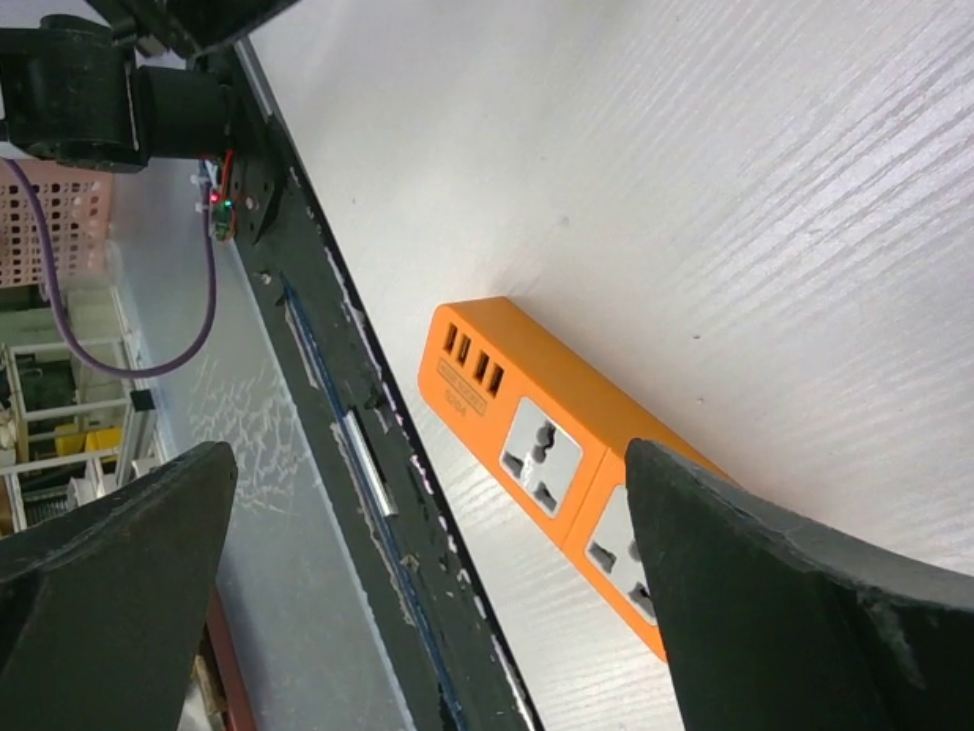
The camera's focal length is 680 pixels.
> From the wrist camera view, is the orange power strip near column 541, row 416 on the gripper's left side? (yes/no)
no
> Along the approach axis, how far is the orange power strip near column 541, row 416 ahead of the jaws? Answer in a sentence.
The gripper's remaining advance to be level with the orange power strip near column 541, row 416 is 60 mm.
